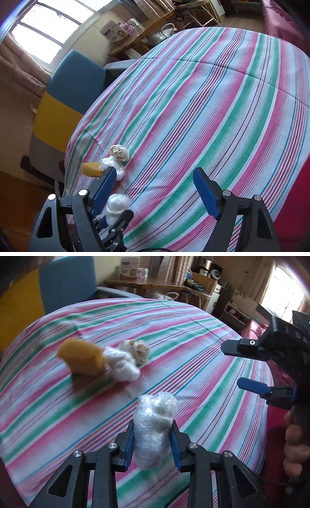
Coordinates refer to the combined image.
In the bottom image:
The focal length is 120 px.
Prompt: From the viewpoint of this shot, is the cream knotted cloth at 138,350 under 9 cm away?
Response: No.

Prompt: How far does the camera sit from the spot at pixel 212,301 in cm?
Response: Approx. 139.5 cm.

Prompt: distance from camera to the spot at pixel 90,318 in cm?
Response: Approx. 23.9 cm.

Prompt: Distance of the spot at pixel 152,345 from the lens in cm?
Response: Approx. 23.0 cm.

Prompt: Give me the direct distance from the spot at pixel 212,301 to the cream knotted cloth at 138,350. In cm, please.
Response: Approx. 217.0 cm.

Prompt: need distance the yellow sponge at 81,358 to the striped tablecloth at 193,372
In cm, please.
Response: Approx. 18.8 cm.

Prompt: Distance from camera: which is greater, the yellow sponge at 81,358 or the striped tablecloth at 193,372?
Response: The striped tablecloth.

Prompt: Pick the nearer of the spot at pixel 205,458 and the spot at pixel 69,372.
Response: The spot at pixel 205,458.

